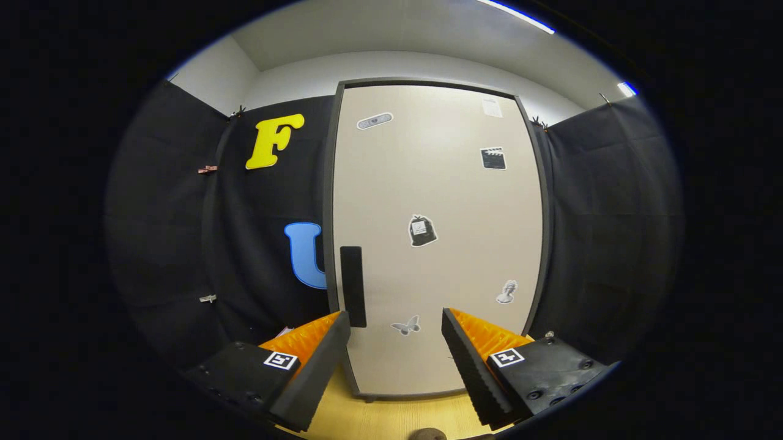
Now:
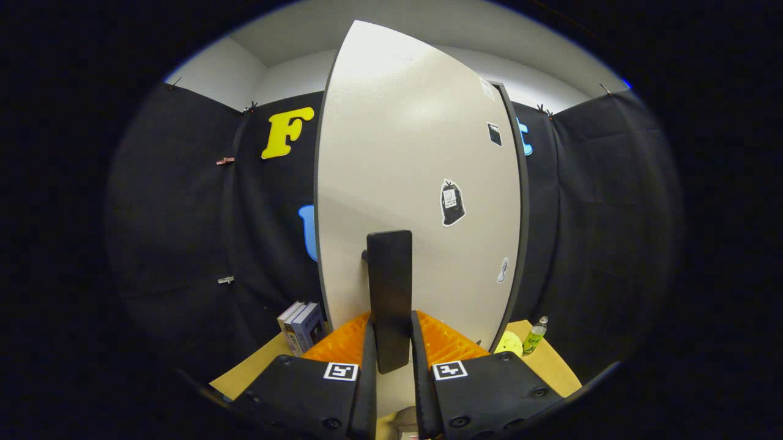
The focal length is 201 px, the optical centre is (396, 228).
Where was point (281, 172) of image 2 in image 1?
[265, 185]
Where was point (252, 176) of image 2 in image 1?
[236, 187]
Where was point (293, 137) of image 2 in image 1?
[281, 146]
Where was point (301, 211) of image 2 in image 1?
[287, 229]
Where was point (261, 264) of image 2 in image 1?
[245, 283]
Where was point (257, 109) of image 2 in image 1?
[245, 114]
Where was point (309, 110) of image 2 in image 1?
[300, 117]
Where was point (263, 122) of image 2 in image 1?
[250, 129]
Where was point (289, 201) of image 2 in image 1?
[274, 218]
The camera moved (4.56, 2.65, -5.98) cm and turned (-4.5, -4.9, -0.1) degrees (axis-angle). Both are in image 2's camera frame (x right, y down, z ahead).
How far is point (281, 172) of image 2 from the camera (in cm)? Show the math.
Match in image 1: (265, 185)
Lens distortion: too large to triangulate
Estimated depth ≈ 81.8 cm
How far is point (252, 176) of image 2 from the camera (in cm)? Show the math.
Match in image 1: (236, 187)
Lens distortion: too large to triangulate
Estimated depth ≈ 81.2 cm
